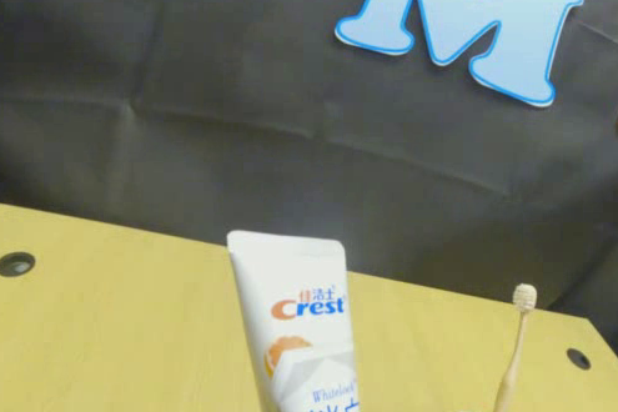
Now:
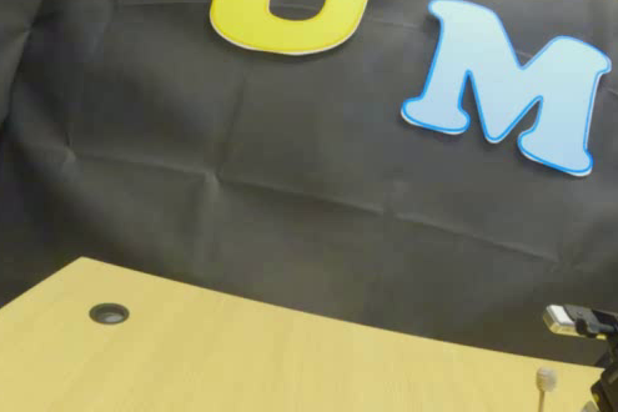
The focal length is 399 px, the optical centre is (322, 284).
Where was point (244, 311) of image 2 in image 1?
[156, 252]
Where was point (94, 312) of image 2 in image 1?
[1, 263]
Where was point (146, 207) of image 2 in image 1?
[61, 147]
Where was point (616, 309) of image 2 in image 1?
[572, 252]
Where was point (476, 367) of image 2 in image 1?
[410, 310]
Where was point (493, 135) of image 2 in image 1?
[441, 57]
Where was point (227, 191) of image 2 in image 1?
[142, 123]
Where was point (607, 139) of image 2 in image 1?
[573, 72]
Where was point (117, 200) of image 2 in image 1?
[34, 142]
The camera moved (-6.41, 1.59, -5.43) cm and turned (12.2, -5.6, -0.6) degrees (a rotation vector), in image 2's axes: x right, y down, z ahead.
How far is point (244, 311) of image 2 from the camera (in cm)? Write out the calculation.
Same point in image 1: (156, 252)
Lens distortion: too large to triangulate
Estimated depth ≈ 63.0 cm
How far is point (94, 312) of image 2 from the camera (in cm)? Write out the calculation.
Same point in image 1: (1, 263)
Lens distortion: too large to triangulate
Estimated depth ≈ 50.9 cm
